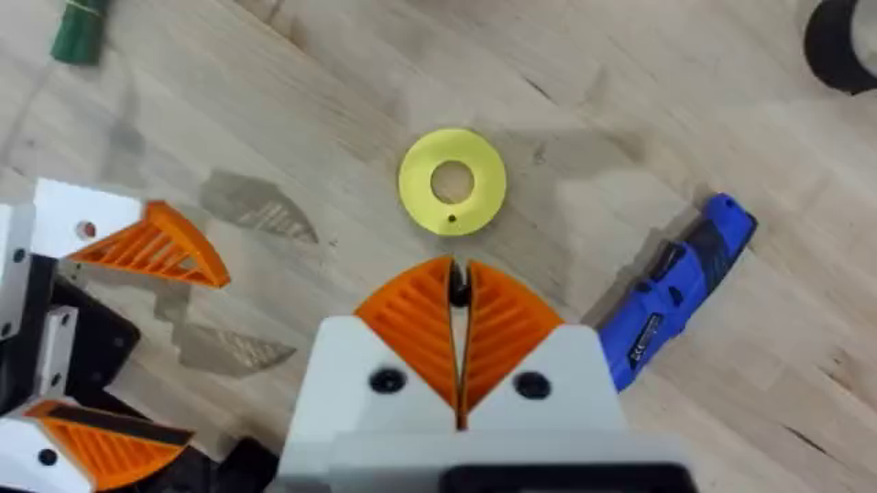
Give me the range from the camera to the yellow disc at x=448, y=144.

0.406 metres

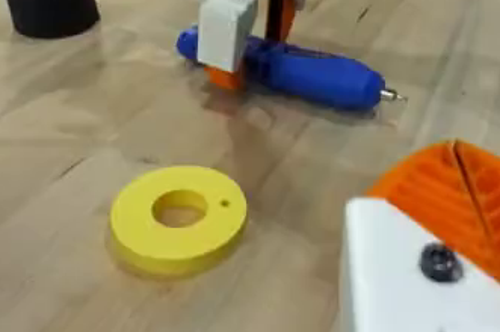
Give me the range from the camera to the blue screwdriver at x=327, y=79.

0.486 metres

